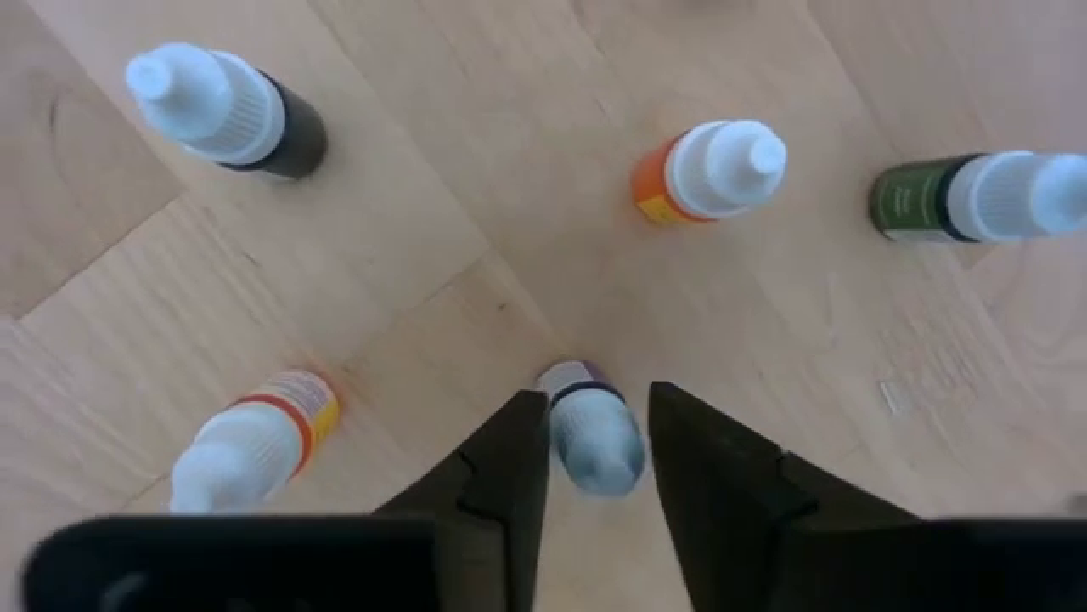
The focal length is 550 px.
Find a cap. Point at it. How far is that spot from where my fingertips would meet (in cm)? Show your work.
Where the fingertips would meet: pixel (598, 403), depth ≈ 10.9 cm
Cap: pixel (209, 101), depth ≈ 7.9 cm
Forward = object depth - fingertip depth = 7.9 - 10.9 = -3.0 cm
Right of the fingertips ≈ -6.0 cm
Down from the fingertips ≈ -4.9 cm
Total distance = √(forward² + right² + down²) = √((-3.0)² + (-6.0)² + (-4.9)²) = 8.3 cm
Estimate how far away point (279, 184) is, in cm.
12.0
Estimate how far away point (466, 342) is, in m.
0.127
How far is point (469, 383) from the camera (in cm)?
12.8
